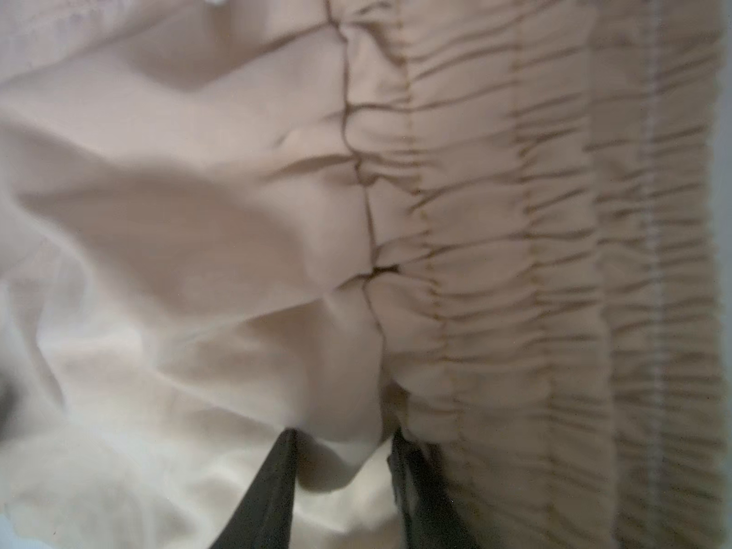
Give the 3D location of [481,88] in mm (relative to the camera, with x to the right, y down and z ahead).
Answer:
(23, -35, 62)

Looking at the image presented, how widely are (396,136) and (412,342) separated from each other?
4.8cm

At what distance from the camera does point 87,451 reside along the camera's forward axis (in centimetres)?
14.0

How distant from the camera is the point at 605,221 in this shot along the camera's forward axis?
6.3cm

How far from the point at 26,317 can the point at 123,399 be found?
0.191 ft

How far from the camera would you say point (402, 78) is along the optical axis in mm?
64

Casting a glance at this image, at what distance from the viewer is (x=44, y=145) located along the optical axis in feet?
0.27

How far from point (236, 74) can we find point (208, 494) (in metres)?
0.13

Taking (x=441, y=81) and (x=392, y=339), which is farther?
(x=392, y=339)

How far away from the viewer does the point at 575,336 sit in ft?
0.23

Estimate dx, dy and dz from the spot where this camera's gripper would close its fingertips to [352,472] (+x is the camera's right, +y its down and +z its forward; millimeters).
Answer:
(3, 6, -2)

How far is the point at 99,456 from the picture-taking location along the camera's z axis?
138mm

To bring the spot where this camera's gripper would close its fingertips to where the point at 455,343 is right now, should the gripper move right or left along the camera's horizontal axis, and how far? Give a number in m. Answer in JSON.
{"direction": "right", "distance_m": 0.030}

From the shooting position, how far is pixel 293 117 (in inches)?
2.74

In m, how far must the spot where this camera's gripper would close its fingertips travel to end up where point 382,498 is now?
0.02

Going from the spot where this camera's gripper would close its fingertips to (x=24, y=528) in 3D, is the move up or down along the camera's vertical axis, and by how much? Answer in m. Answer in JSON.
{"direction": "down", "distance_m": 0.081}

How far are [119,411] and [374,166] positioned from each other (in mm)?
121

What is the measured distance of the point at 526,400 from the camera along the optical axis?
77mm

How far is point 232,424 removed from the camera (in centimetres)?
10.1

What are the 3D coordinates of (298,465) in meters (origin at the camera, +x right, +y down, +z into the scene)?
(-0.021, 0.055, 0.094)

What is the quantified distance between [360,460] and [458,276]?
0.191 ft

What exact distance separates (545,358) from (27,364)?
0.662ft

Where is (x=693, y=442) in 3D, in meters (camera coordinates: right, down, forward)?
(0.068, 0.033, 0.070)
